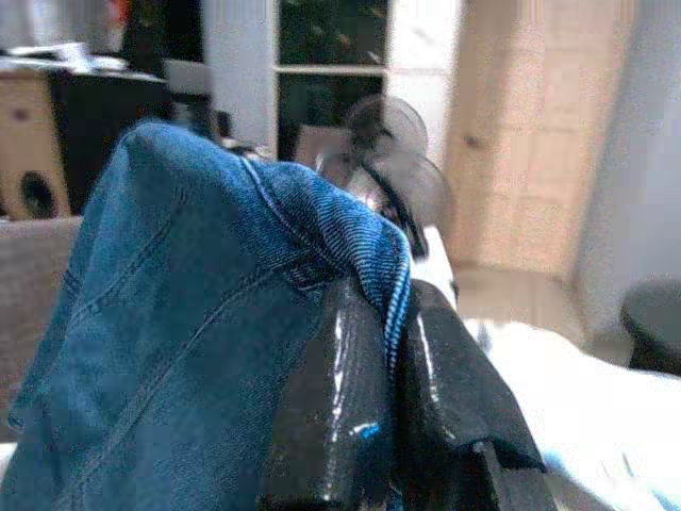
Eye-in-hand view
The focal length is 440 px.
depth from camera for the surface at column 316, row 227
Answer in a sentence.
The surface at column 316, row 227 is at a depth of 4.1 in.
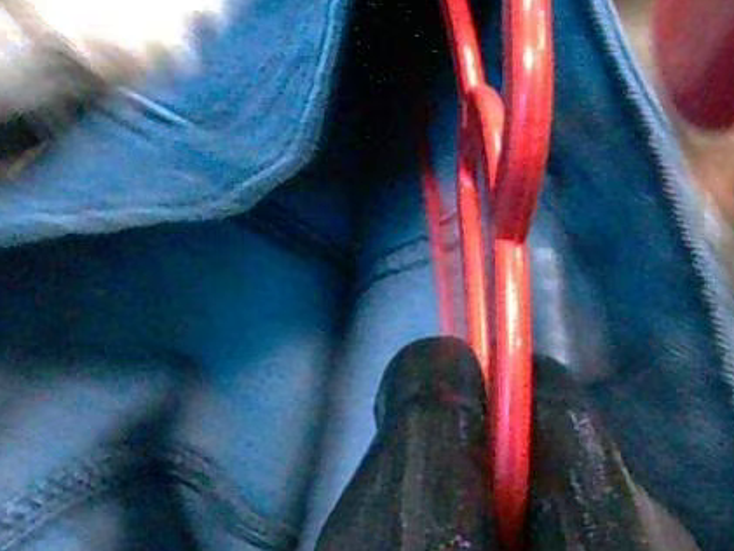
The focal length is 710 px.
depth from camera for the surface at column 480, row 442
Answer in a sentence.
The surface at column 480, row 442 is at a depth of 2.7 in.
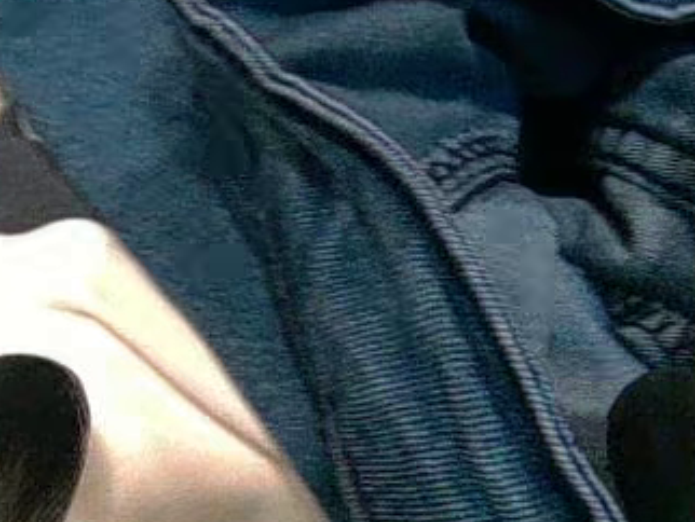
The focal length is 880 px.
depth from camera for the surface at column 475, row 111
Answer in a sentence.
The surface at column 475, row 111 is at a depth of 6.0 in.
